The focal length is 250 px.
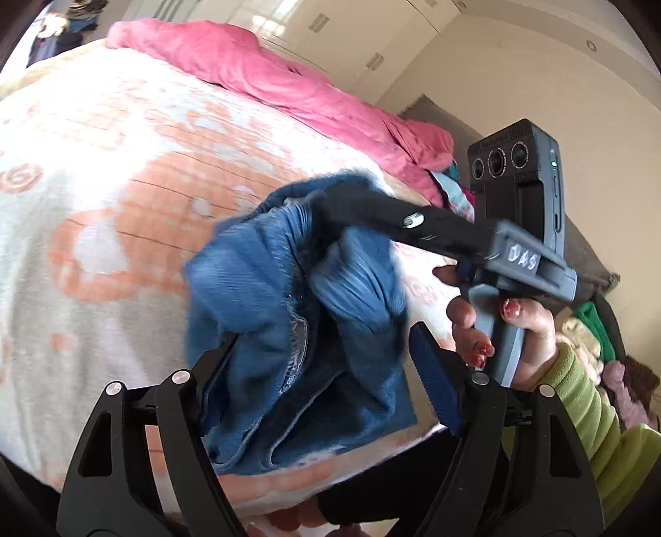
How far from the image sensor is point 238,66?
0.549 m

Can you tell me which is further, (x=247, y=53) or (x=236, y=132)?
(x=247, y=53)

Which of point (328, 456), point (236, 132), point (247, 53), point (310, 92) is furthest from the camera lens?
point (310, 92)

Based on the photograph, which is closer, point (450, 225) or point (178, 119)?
point (450, 225)

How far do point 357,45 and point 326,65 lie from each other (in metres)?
0.418

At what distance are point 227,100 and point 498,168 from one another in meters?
0.601

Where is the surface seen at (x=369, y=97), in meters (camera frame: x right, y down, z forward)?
(0.455, -1.967, 2.530)

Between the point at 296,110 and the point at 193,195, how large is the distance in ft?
2.126

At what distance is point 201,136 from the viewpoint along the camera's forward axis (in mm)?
322

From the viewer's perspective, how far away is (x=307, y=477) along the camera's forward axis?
140 millimetres

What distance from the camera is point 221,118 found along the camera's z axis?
40.5 cm

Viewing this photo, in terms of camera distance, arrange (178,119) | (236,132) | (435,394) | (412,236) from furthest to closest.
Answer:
(236,132), (178,119), (412,236), (435,394)

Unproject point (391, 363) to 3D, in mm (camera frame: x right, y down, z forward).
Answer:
(30, 49, 117)

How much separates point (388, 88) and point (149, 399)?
331.0 cm

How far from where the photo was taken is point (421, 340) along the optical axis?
103 millimetres

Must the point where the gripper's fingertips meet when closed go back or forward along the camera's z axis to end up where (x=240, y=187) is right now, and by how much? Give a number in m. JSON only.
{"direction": "forward", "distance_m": 0.170}

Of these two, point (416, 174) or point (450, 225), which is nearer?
point (450, 225)

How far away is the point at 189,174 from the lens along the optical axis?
0.252 m

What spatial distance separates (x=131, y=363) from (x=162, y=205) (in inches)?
6.05

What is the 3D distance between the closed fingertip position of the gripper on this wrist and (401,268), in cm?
32.1

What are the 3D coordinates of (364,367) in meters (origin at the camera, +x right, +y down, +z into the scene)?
(0.016, 0.050, 0.115)

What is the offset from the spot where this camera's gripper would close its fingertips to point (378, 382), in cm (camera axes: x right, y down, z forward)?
(2.4, 2.4, -1.6)

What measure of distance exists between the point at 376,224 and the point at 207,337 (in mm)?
117

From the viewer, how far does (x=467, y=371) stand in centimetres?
7.6

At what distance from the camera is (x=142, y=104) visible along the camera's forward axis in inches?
10.67

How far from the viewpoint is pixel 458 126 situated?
160.0 cm

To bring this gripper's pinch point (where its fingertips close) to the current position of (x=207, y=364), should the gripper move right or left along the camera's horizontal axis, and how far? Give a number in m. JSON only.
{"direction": "left", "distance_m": 0.046}
